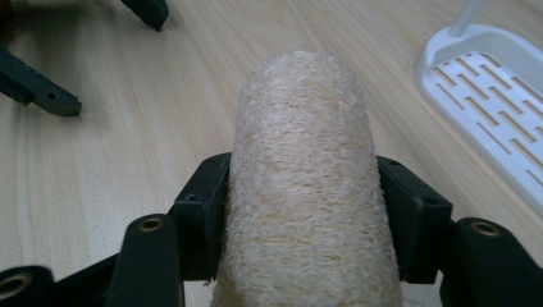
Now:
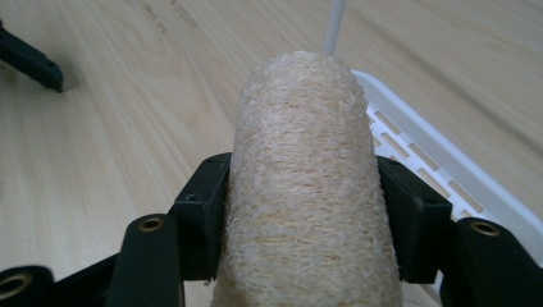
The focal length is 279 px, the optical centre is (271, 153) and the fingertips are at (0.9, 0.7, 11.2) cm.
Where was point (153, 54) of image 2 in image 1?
[252, 0]
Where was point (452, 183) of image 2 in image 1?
out of view
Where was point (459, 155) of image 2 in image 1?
out of view
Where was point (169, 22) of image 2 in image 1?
out of view
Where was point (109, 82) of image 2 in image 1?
[208, 25]
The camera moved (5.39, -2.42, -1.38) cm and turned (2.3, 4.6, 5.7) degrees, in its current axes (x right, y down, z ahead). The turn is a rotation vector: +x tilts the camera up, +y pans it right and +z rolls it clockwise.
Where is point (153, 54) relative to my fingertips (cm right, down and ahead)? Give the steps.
In image 1: (252, 0)
Lens distortion: small
Without the rotation = (252, 0) rotated by (-2.3, -4.6, -5.7) degrees = (216, 16)
Shift in x = 216 - 153 = 63 px
Pixels from centre = 216 - 271 = -55 px
Depth = (focal length * move right - pixels from centre * move ahead) / shift = (279 * 5.39 - (-55) * (-1.38)) / 63 = (1503.81 - 75.9) / 63 = 1427.91 / 63 = 22.7 cm
Right of the camera = (x - centre x) * depth / focal length = (153 - 271) * 22.7 / 279 = -9.6 cm
Down from the camera = (y - centre y) * depth / focal length = (54 - 153) * 22.7 / 279 = -8.1 cm
From the fingertips = (right, down, depth) - fingertips = (-9.6, -8.1, 22.7) - (0.9, 0.7, 11.2) = (-10.5, -8.8, 11.5) cm
Between the fingers? no
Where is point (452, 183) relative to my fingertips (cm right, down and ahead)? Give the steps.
In image 1: out of view, so can't triangulate
Depth by eye ~ 16.5 cm
Right of the camera = (x - centre x) * depth / focal length = (452 - 271) * 16.5 / 279 = 10.7 cm
Down from the camera = (y - centre y) * depth / focal length = (183 - 153) * 16.5 / 279 = 1.8 cm
From the fingertips = (right, down, depth) - fingertips = (10.7, 1.8, 16.5) - (0.9, 0.7, 11.2) = (9.8, 1.1, 5.3) cm
Between the fingers? no
